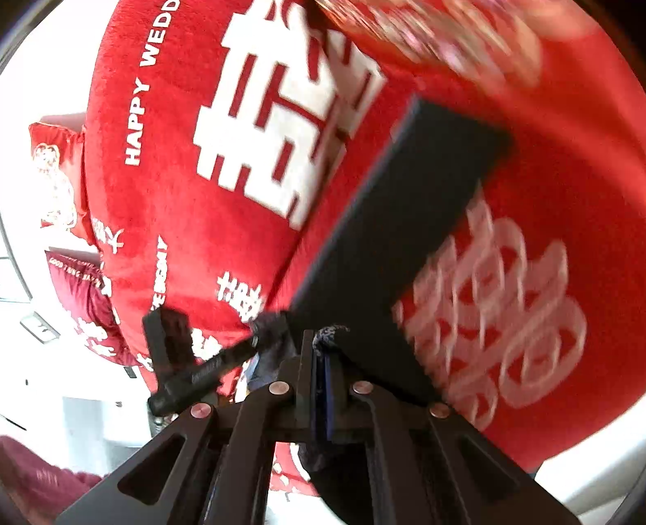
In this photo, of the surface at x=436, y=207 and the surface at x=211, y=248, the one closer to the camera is the surface at x=436, y=207.
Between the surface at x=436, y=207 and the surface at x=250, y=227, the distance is 0.349 m.
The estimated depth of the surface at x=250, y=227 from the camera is 0.459 m.
